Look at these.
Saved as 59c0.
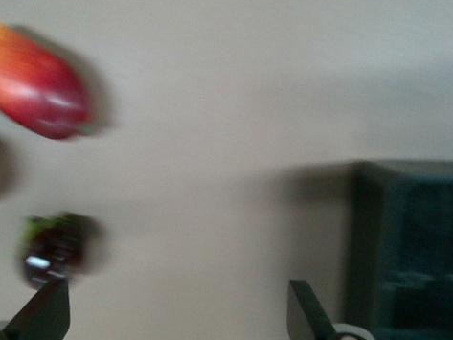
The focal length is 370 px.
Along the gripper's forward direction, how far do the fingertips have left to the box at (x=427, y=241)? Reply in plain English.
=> For the fingertips to be even with the box at (x=427, y=241), the arm must advance 16.9cm.
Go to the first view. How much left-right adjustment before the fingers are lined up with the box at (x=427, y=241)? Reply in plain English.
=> Measured sideways from the fingers, the position of the box at (x=427, y=241) is 21.6cm right.
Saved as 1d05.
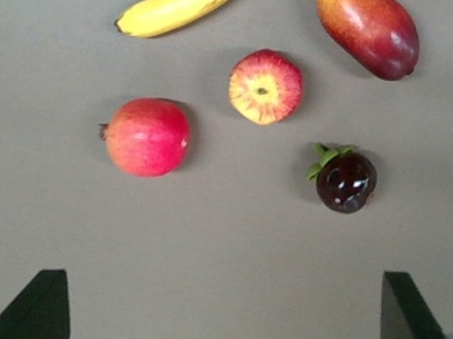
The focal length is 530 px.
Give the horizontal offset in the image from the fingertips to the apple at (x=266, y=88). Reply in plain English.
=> To be in line with the apple at (x=266, y=88), the fingertips should slide 1.8cm right.
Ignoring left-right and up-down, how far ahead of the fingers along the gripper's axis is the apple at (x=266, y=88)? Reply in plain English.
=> Depth-wise, along the approach, the apple at (x=266, y=88) lies in front of the fingers by 32.2cm.
